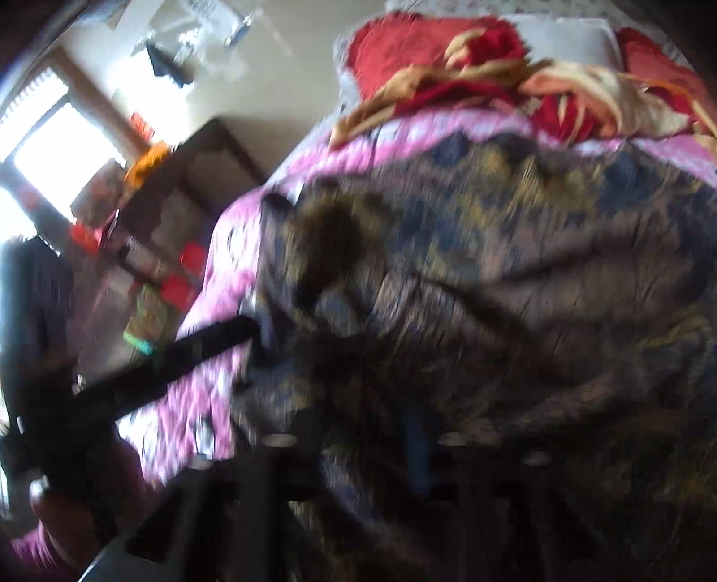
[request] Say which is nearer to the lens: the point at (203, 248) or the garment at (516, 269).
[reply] garment at (516, 269)
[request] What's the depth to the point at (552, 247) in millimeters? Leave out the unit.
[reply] 116
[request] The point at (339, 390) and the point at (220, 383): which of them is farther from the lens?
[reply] point at (220, 383)
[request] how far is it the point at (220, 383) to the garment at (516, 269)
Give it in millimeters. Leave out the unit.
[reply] 252
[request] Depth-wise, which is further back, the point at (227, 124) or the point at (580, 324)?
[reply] point at (227, 124)
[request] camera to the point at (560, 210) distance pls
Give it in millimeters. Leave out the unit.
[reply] 114
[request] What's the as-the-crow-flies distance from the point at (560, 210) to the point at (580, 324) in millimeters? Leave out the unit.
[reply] 63
